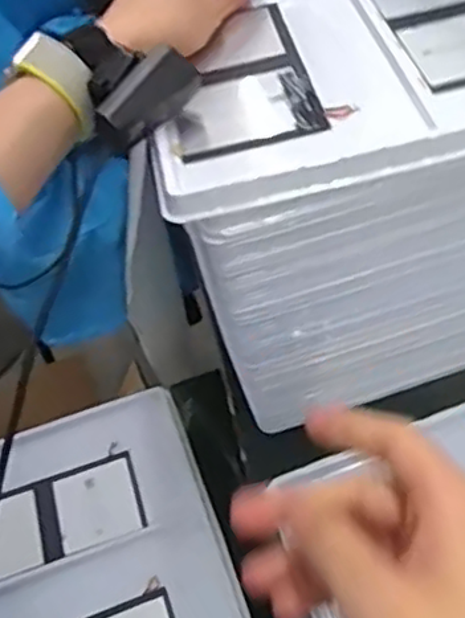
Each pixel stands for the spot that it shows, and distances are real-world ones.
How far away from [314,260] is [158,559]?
0.343m

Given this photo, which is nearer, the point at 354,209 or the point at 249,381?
the point at 354,209

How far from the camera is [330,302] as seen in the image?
0.498m

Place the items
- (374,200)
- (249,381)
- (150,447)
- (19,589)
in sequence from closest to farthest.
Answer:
(374,200) < (249,381) < (19,589) < (150,447)

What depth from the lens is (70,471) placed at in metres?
0.752

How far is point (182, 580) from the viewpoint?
658 mm

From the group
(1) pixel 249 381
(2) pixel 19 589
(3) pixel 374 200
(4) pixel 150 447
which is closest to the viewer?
(3) pixel 374 200

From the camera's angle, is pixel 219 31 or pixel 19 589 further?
pixel 19 589

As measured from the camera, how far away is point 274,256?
0.459 metres

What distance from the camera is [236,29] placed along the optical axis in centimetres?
55.6

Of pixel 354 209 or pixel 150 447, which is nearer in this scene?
pixel 354 209

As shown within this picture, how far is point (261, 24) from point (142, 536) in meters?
0.440

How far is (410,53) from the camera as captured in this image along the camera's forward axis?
0.500 m

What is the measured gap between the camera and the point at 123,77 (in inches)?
18.09

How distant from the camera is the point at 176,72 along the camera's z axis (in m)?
0.473

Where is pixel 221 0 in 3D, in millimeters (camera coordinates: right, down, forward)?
(-6, -218, 560)

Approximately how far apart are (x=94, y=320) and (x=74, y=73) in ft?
1.939

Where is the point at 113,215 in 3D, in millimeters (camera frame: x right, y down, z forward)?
(-142, -112, 950)

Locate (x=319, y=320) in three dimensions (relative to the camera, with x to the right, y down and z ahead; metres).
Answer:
(0.058, 0.008, 0.509)

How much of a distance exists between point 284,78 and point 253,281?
0.138 meters

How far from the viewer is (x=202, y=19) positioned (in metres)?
0.537

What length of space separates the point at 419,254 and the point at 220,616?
349 mm

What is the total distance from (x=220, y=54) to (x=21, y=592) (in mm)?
475
